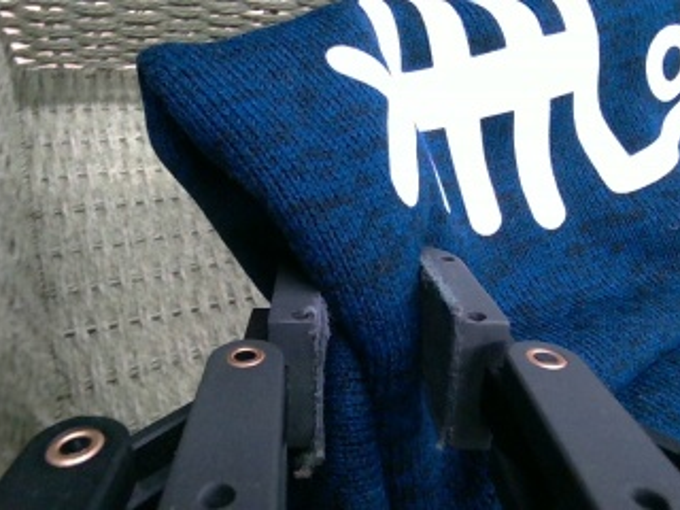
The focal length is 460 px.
The range from the camera to the garment located at column 566, row 264 is 12 cm.
The range from the camera to pixel column 183, row 281 is 26 cm.
The range from the camera to pixel column 627, row 279 is 13 cm.
The range from the camera to pixel column 171, row 145 is 9 cm.
